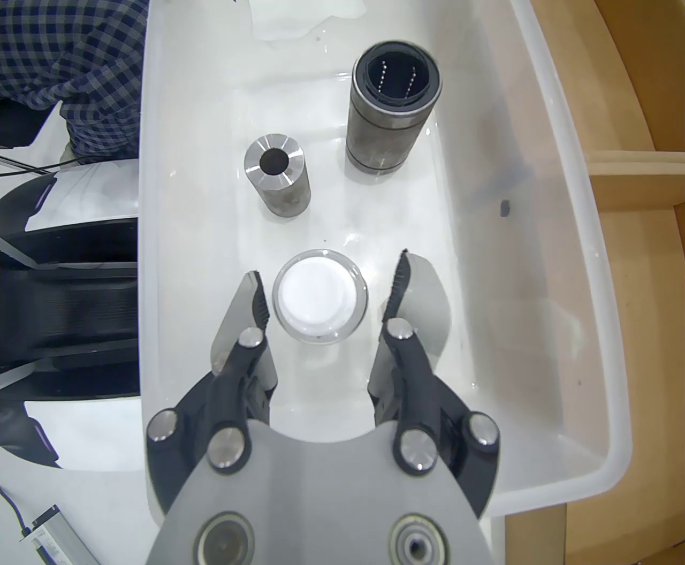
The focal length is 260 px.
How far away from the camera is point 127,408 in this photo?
0.406 meters

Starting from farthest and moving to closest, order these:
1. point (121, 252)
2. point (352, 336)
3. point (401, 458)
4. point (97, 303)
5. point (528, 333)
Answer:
point (121, 252) > point (97, 303) > point (352, 336) > point (528, 333) > point (401, 458)

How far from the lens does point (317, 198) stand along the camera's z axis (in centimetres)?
20.6

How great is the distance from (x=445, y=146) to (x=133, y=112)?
1.457 ft

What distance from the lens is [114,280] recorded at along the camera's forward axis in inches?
19.68

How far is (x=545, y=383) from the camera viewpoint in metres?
0.126

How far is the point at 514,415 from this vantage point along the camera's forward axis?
0.487ft

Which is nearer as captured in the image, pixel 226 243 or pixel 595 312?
pixel 595 312

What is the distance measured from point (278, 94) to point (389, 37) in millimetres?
100

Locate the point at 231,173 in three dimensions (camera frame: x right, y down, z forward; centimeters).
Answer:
(-8.2, -8.1, 20.9)

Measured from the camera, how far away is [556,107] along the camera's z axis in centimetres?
10.7

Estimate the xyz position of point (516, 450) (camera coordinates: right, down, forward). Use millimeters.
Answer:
(96, 92, 122)

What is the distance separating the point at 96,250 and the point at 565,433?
730 millimetres

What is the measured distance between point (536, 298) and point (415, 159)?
13.8 centimetres

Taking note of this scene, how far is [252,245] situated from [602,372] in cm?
21.4

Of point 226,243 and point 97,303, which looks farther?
point 97,303

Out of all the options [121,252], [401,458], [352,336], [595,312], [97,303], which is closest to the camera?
[401,458]

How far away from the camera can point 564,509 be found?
118 mm

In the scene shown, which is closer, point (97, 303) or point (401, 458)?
point (401, 458)

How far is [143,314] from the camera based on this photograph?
102 mm

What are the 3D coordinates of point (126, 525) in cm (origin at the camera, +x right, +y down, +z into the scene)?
(-39.2, 48.9, 44.0)

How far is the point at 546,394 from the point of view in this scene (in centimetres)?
12.5

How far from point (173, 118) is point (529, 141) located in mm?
186
